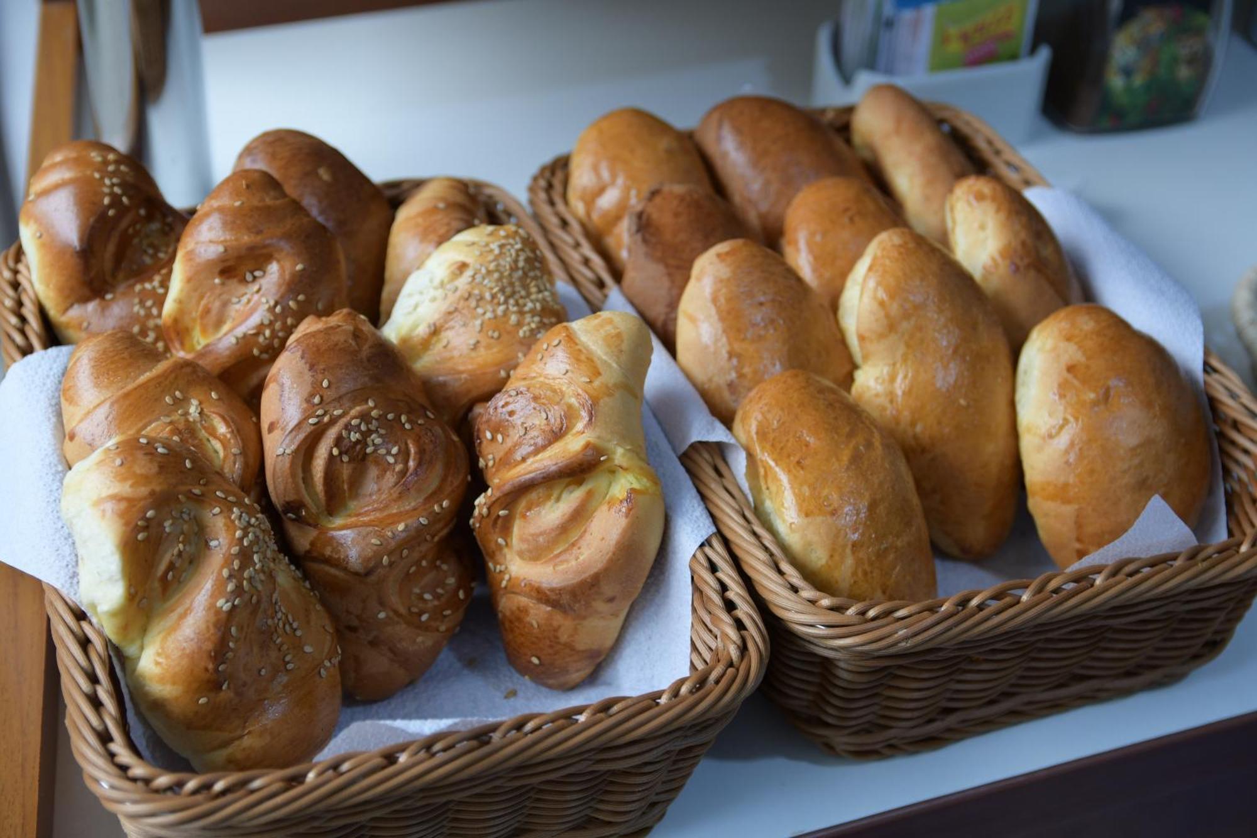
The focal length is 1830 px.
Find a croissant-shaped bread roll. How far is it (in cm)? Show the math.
Location: (367, 498)
Opposite edges: (325, 317), (412, 679)
Size in the image = √((412 - 325)² + (679 - 317)²) = 372 px
True size ≈ 12.5 cm
Depth = focal length × true size / size in the image = 1830 × 12.5 / 372 = 61.5 cm
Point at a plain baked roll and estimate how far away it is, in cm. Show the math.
Location: (569, 496)
Opposite edges: (554, 688), (584, 319)
Size in the image = √((584 - 554)² + (688 - 319)²) = 370 px
True size ≈ 12.5 cm
Depth = focal length × true size / size in the image = 1830 × 12.5 / 370 = 61.8 cm
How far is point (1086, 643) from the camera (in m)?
0.635
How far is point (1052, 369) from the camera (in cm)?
67.9
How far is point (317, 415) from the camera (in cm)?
60.4
